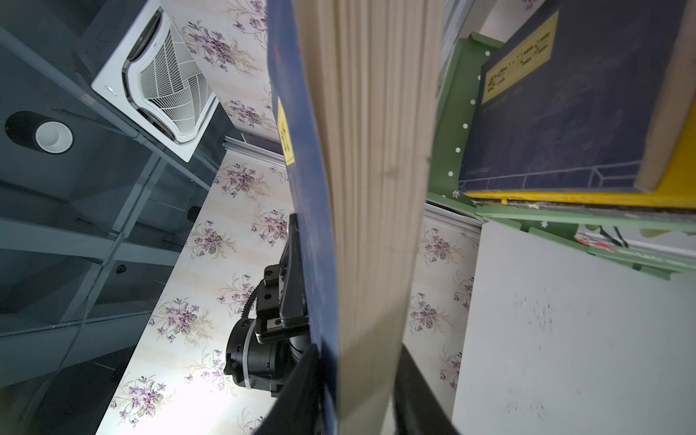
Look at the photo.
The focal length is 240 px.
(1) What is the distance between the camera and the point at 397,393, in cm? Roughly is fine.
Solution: The z-distance from the camera to the point at 397,393 is 8 centimeters.
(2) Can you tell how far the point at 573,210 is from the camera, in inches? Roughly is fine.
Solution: From the viewpoint of this photo, the point at 573,210 is 6 inches away.
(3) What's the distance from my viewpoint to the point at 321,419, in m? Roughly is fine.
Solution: The point at 321,419 lies at roughly 0.09 meters from the camera.
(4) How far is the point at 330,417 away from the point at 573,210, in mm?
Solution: Between the point at 330,417 and the point at 573,210, the distance is 186 millimeters.
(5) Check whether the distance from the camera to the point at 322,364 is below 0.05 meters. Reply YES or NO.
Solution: NO
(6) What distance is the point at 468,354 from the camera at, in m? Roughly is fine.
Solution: Looking through the camera, the point at 468,354 is about 0.69 meters away.
